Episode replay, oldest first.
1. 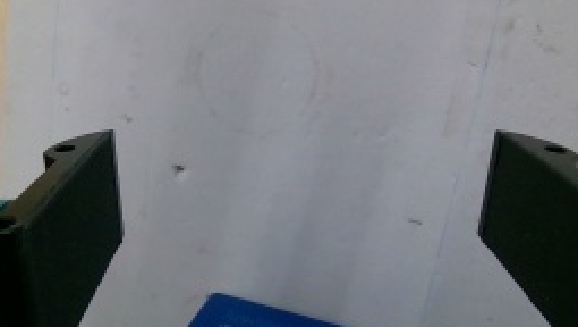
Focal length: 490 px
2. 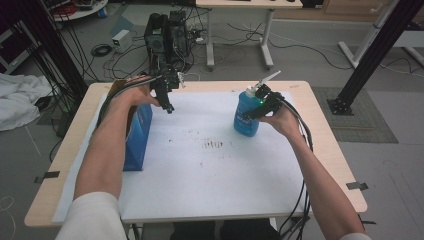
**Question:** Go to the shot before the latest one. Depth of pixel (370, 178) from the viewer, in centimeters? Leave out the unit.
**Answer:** 20.2

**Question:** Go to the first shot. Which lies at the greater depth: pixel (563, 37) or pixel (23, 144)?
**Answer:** pixel (23, 144)

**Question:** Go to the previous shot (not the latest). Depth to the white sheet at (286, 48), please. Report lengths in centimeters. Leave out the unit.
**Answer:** 19.7

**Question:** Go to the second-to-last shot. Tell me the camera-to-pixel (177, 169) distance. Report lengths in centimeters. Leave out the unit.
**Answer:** 21.5

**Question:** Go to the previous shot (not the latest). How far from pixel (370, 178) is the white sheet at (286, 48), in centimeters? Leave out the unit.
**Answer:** 6.2

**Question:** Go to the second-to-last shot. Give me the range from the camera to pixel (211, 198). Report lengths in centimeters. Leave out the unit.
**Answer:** 21.5

